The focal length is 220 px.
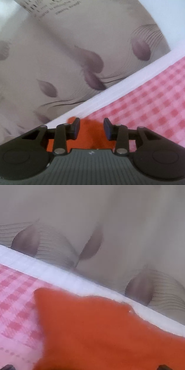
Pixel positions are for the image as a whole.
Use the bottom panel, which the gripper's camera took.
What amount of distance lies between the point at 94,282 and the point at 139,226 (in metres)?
0.14

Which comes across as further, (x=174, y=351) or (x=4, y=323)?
(x=174, y=351)

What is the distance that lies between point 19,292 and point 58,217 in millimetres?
184

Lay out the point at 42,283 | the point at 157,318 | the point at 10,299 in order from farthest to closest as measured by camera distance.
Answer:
the point at 157,318 > the point at 42,283 > the point at 10,299

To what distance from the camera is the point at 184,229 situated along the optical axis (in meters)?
0.39

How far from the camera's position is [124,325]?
0.29 meters

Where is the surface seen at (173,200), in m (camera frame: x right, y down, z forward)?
(0.147, -0.145, 0.370)

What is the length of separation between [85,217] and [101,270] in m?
0.10

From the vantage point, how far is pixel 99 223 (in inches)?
15.55

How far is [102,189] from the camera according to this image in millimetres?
381

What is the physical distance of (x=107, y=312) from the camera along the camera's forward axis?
0.30 metres

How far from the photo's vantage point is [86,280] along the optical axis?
42.0 cm

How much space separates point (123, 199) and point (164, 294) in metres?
0.20

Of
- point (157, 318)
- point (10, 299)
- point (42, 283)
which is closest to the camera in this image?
point (10, 299)

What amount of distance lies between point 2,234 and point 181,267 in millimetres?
364

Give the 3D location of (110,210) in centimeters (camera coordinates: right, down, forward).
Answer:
(3.2, -12.2, 38.7)

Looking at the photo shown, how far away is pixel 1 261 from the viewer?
0.35 meters

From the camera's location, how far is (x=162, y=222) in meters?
0.38

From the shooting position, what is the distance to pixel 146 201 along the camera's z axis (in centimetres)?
37.4

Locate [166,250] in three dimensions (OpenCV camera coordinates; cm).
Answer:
(13.8, -5.4, 40.0)

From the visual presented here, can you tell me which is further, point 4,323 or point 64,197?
point 64,197

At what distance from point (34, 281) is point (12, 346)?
157mm
